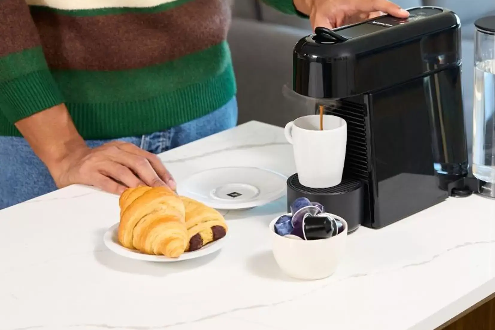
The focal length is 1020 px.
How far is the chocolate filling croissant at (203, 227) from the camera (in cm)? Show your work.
Opposite edges: (189, 198), (189, 252)
Physical size: about 6.7 cm
Size in the image = 252 - 198 = 54 px
Depth = focal length * physical size / size in the image = 1020 * 6.7 / 54 = 126.6 cm
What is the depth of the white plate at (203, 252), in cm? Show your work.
Opposite edges: (103, 239), (218, 250)
Physical size: about 14.0 cm
Size in the image = sqrt((218 - 103)^2 + (250 - 239)^2) = 116 px
Depth = focal length * physical size / size in the image = 1020 * 14.0 / 116 = 123.1 cm
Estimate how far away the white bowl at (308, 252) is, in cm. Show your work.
Opposite edges: (271, 249), (345, 249)
Physical size: about 8.5 cm
Size in the image = 345 - 271 = 74 px
Depth = focal length * physical size / size in the image = 1020 * 8.5 / 74 = 117.2 cm
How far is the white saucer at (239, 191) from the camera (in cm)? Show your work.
Opposite edges: (178, 191), (285, 184)
Physical size: about 15.3 cm
Size in the image = sqrt((285 - 178)^2 + (191 - 184)^2) = 107 px
Depth = focal length * physical size / size in the image = 1020 * 15.3 / 107 = 145.9 cm
